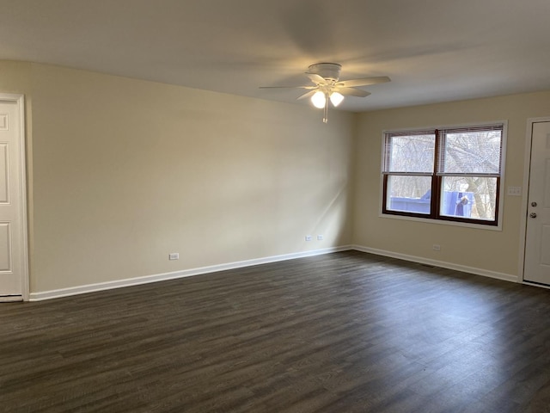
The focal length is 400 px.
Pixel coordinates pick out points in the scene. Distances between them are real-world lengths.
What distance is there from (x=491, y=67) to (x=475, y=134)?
1.95 meters

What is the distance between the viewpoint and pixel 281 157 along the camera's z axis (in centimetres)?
631

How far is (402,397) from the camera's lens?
8.45 feet

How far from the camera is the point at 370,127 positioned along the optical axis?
7156 mm

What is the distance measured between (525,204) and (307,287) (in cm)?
311

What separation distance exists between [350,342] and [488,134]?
3.94m

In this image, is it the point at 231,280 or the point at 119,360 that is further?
the point at 231,280

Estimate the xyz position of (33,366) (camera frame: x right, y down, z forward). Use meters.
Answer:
(-1.74, 1.15, 2.90)

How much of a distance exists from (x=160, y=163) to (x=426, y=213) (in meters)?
4.18

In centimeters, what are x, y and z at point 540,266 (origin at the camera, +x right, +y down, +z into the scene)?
(344, 77, 521)

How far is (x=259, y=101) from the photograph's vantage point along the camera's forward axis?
598 cm

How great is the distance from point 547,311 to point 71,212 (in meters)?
5.27

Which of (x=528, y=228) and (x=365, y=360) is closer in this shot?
(x=365, y=360)

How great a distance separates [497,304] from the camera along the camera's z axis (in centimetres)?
447

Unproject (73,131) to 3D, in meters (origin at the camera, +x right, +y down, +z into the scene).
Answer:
(-2.22, -0.83, 4.43)

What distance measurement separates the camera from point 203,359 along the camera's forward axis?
120 inches

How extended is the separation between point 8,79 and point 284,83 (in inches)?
116

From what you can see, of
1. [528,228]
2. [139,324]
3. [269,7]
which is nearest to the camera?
[269,7]

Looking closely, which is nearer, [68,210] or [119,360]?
[119,360]

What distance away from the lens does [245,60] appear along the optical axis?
13.0ft

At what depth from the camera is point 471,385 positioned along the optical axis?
2.74 meters

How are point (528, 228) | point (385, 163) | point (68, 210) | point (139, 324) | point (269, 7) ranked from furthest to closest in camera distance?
point (385, 163) > point (528, 228) > point (68, 210) > point (139, 324) > point (269, 7)

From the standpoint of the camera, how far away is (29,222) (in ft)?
14.0
